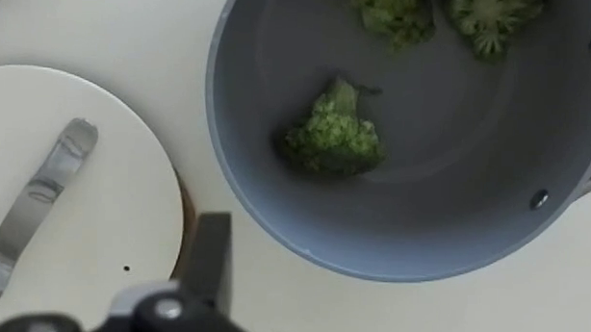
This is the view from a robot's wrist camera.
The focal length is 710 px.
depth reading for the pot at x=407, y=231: 411mm
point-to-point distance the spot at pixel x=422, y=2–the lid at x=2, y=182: 294mm
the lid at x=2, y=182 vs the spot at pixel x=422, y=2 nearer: the spot at pixel x=422, y=2
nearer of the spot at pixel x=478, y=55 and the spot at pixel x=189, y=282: the spot at pixel x=189, y=282
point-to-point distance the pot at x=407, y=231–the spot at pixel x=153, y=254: 179mm
